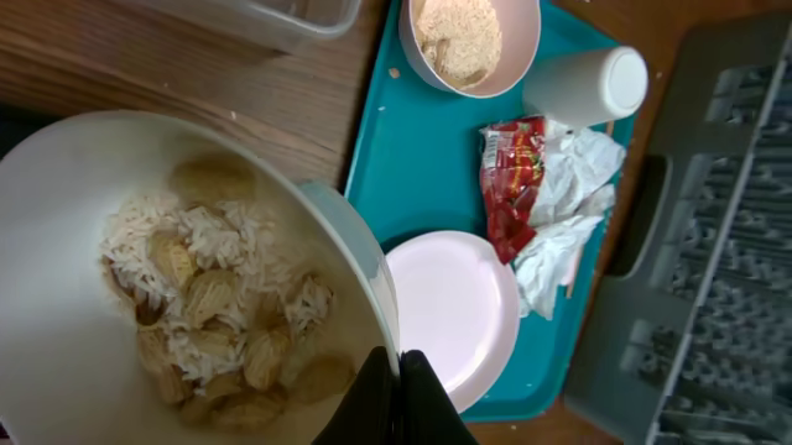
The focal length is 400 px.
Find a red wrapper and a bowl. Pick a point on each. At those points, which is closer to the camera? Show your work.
Red wrapper: at (512, 166), depth: about 37.0 cm
Bowl: at (521, 47), depth: about 33.6 cm
Compare the depths: 33.6 < 37.0
Closer: bowl
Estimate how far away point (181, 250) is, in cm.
12.8
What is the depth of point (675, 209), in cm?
43.7
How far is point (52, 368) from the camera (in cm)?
11.2
